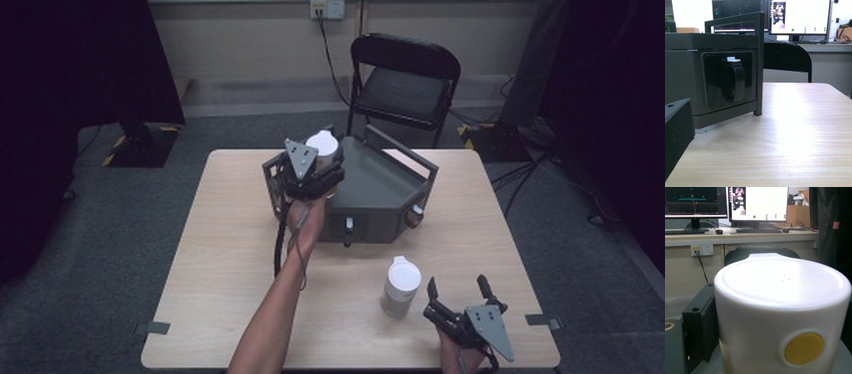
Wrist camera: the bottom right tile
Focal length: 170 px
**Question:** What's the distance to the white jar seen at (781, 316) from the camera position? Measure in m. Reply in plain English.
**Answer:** Close to 0.06 meters.

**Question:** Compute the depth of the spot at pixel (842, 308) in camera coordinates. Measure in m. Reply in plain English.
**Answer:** Looks like 0.06 meters.

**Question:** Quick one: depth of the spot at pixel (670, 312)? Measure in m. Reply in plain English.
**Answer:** I'd say 1.61 meters.

